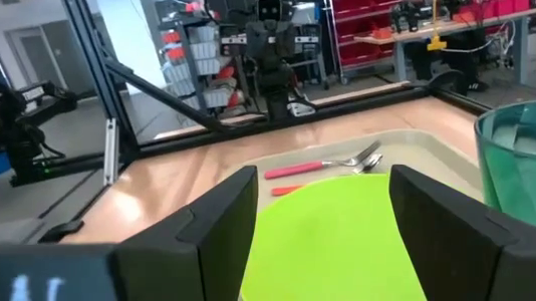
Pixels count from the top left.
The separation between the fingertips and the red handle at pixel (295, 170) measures 0.41 meters.
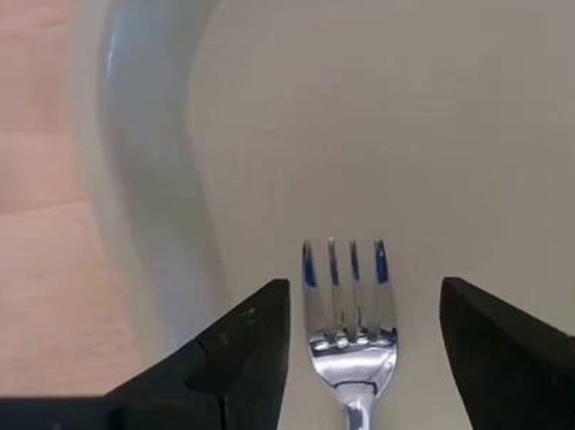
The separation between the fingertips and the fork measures 0.03 meters.
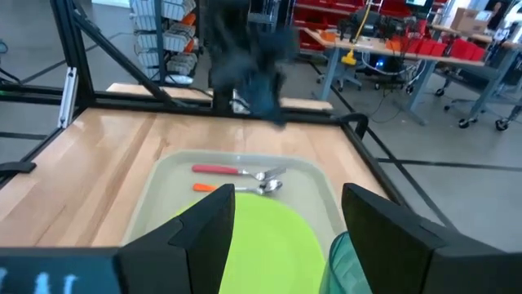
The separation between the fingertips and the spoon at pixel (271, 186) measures 0.42 meters.
